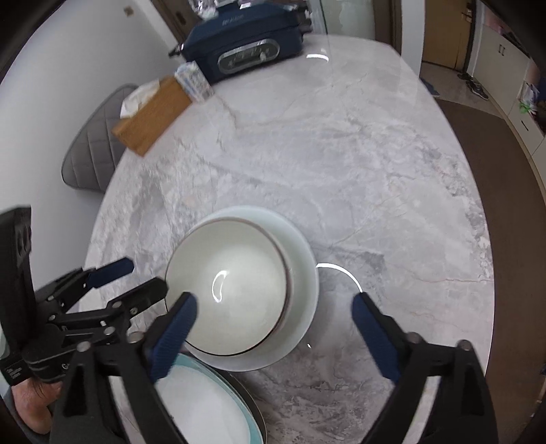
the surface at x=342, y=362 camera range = 183 millimeters.
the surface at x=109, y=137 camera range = 559 millimeters.
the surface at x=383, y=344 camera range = 70 millimeters.
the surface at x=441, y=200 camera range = 208 millimeters.
